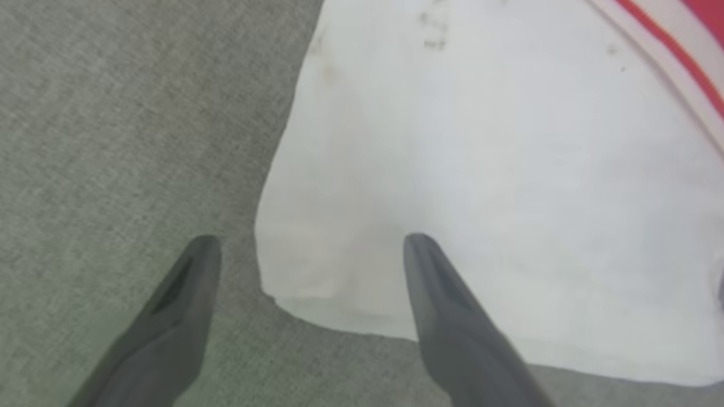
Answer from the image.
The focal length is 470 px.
From this vantage point, how far off is the spot at pixel (585, 129)? Answer: 13.2 centimetres
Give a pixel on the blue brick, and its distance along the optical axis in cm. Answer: no blue brick in view
please estimate depth for the spot at pixel (455, 2) Answer: 12.7 centimetres
Find the garment and give the pixel. Answer: (531, 128)
